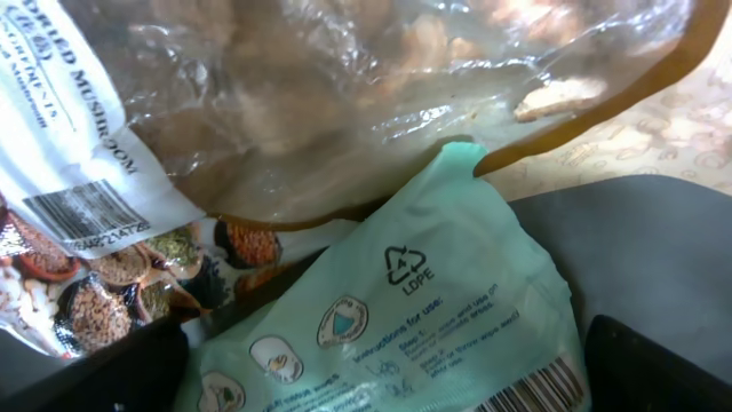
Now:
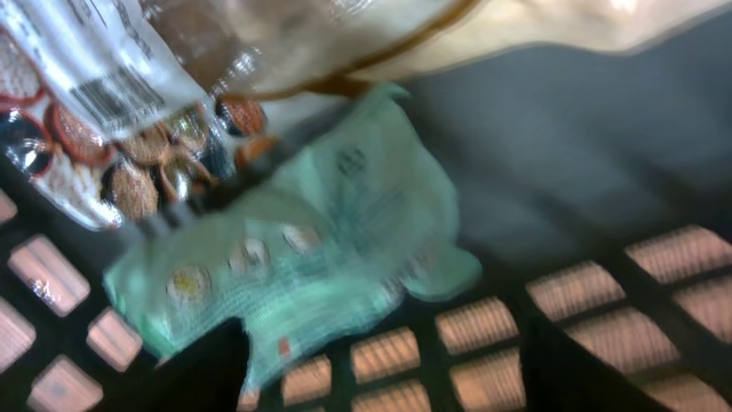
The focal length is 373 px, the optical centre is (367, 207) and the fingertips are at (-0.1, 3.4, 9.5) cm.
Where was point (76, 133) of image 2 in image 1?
[31, 244]
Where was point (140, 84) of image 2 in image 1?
[115, 201]
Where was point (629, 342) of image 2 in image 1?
out of view
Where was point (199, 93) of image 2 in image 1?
[195, 214]
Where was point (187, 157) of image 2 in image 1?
[172, 284]
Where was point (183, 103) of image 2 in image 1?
[173, 225]
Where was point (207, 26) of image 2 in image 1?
[211, 142]
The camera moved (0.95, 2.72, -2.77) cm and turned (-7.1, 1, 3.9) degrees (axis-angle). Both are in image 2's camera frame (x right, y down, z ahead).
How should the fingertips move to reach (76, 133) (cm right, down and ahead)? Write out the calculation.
Same point in image 1: (31, 244)
Lens distortion: small
With the camera's turn undone = (31, 244) rotated by (7.1, -1, -3.9) degrees = (24, 221)
Shift in y = 221 − 133 = 88 px
Pixels from centre = 221 − 207 = 14 px
Depth = (focal length × move down − pixels from centre × move ahead) ÷ shift = (373 × 2.72 − 14 × (-2.77)) ÷ 88 = (1014.56 − (-38.78)) ÷ 88 = 1053.34 ÷ 88 = 12.0 cm
Right of the camera = (x − centre x) × depth ÷ focal length = (76 − 367) × 12.0 ÷ 373 = -9.4 cm
Down from the camera = (y − centre y) × depth ÷ focal length = (133 − 207) × 12.0 ÷ 373 = -2.4 cm
Offset = (right, down, depth) − fingertips = (-9.4, -2.4, 12.0) − (-0.1, 3.4, 9.5) = (-9.3, -5.8, 2.5) cm
Would closing now pinch that exact spot? no
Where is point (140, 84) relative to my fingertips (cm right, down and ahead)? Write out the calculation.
Same point in image 1: (115, 201)
Lens distortion: small
With the camera's turn undone = (115, 201) rotated by (7.1, -1, -3.9) degrees = (102, 172)
Shift in y = 172 − 84 = 88 px
Pixels from centre = 172 − 207 = -35 px
Depth = (focal length × move down − pixels from centre × move ahead) ÷ shift = (373 × 2.72 − (-35) × (-2.77)) ÷ 88 = (1014.56 − 96.95) ÷ 88 = 917.61 ÷ 88 = 10.4 cm
Right of the camera = (x − centre x) × depth ÷ focal length = (140 − 367) × 10.4 ÷ 373 = -6.3 cm
Down from the camera = (y − centre y) × depth ÷ focal length = (84 − 207) × 10.4 ÷ 373 = -3.4 cm
Offset = (right, down, depth) − fingertips = (-6.3, -3.4, 10.4) − (-0.1, 3.4, 9.5) = (-6.2, -6.8, 0.9) cm
Would closing now pinch that exact spot? no
